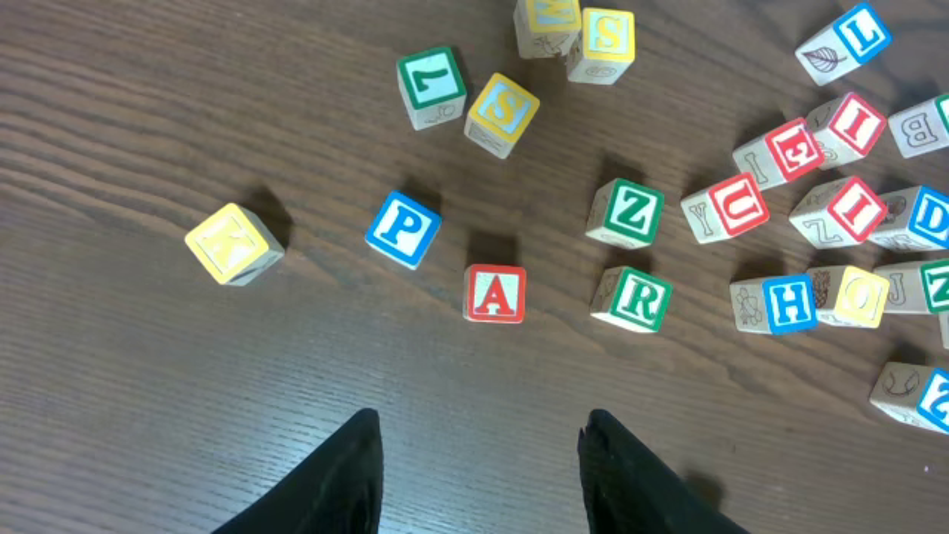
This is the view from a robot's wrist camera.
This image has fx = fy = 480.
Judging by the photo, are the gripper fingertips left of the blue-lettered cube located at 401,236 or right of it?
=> right
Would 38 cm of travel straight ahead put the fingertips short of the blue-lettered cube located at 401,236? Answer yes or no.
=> No.
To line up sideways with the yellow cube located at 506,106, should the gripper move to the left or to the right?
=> right
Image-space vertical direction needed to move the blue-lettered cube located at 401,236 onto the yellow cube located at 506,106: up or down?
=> up
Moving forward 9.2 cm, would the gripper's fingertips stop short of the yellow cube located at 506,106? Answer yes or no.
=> Yes.
